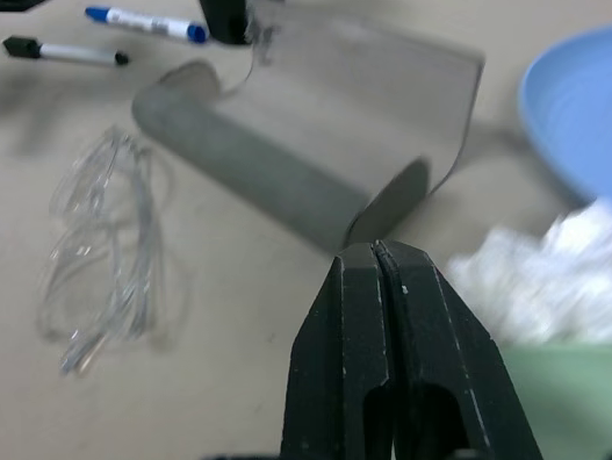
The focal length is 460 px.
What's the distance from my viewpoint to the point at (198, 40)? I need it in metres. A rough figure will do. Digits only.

0.32

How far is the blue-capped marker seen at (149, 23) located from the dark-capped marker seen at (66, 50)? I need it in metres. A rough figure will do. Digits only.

0.07

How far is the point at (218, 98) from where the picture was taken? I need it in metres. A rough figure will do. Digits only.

0.28

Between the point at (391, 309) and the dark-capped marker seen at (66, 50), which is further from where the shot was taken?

dark-capped marker seen at (66, 50)

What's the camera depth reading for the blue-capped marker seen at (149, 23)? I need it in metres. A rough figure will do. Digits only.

0.34

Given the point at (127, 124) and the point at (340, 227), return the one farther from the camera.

point at (127, 124)

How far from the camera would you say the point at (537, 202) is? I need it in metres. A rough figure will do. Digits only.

0.19

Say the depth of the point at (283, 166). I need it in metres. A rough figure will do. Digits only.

0.20

